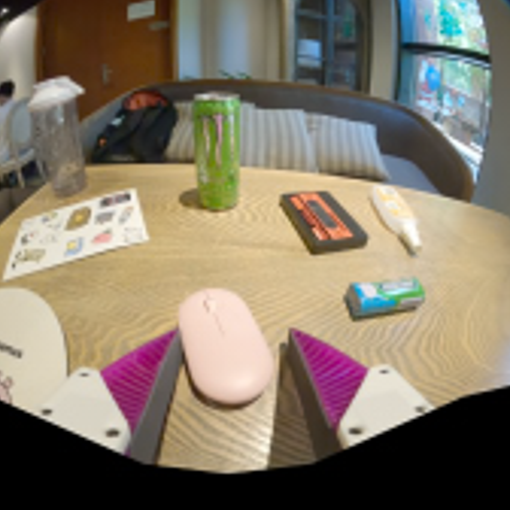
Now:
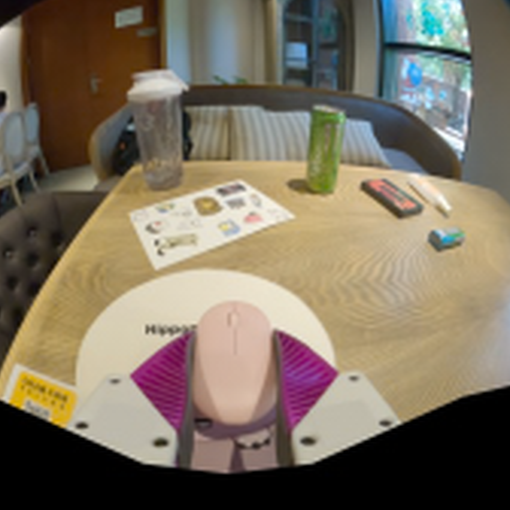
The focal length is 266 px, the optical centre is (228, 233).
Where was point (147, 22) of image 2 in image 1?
[159, 16]
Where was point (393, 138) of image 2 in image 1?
[398, 144]
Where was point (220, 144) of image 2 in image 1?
hidden
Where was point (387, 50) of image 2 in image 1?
[404, 50]
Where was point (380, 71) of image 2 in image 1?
[397, 73]
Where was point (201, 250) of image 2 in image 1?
[38, 268]
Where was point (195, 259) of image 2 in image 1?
[28, 277]
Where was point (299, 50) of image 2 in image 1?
[311, 47]
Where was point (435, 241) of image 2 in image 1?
[352, 302]
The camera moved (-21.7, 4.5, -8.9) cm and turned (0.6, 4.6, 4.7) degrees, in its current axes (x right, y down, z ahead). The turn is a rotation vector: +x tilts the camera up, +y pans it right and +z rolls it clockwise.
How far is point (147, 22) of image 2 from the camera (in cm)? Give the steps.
Same point in image 1: (159, 16)
Lens distortion: too large to triangulate
Estimated depth ~ 211.8 cm
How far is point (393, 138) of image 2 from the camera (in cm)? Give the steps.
Same point in image 1: (398, 144)
Lens distortion: too large to triangulate
Estimated depth ~ 131.8 cm
